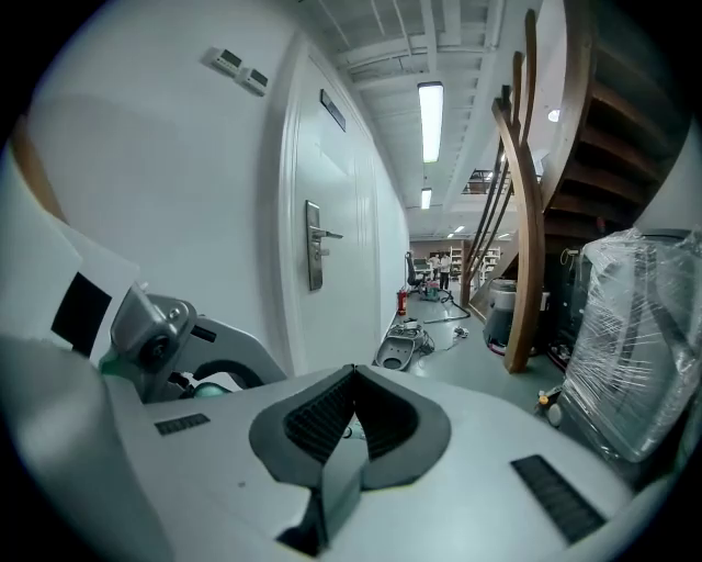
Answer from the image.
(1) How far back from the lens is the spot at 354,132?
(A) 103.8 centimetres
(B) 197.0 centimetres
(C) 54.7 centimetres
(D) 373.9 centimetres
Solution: A
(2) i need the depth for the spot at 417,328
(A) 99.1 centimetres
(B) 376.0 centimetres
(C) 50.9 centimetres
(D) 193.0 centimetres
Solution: D
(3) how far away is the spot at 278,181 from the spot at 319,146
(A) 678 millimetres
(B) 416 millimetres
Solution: B
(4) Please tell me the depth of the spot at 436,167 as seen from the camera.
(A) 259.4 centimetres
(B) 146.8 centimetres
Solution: A
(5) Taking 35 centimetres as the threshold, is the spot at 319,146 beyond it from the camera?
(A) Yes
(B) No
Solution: A
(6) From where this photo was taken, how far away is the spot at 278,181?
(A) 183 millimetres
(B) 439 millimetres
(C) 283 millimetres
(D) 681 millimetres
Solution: B
